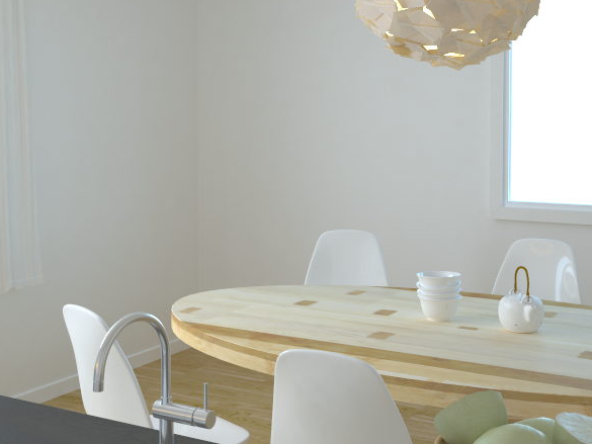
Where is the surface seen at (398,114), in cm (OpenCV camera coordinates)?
(55, -58, 481)

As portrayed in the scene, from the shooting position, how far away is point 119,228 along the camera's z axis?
16.3 ft

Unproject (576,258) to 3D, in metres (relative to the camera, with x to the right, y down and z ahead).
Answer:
(1.38, 0.18, 4.41)

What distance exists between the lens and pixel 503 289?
12.7 ft

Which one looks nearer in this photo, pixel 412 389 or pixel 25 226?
pixel 412 389

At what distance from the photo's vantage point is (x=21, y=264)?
4275mm

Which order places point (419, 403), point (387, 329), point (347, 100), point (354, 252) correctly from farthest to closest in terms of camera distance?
point (347, 100) > point (354, 252) > point (387, 329) > point (419, 403)

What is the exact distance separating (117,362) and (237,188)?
3.01m

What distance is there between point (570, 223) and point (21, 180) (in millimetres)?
2643

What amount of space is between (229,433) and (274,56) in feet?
9.46

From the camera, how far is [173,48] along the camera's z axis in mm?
5249

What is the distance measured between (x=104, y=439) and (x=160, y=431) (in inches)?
4.4

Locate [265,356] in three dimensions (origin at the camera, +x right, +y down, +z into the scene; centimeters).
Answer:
(-9, 40, 271)

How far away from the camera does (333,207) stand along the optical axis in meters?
5.08

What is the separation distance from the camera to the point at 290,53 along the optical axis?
5.11m

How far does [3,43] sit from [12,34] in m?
0.08

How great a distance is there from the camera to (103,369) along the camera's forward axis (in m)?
1.19

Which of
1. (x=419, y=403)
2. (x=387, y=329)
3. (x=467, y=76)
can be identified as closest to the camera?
(x=419, y=403)

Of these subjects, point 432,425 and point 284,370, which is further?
point 432,425

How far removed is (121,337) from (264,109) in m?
1.52

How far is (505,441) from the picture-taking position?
0.87 meters

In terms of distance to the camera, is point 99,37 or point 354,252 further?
point 99,37

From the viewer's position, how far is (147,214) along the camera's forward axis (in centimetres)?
516
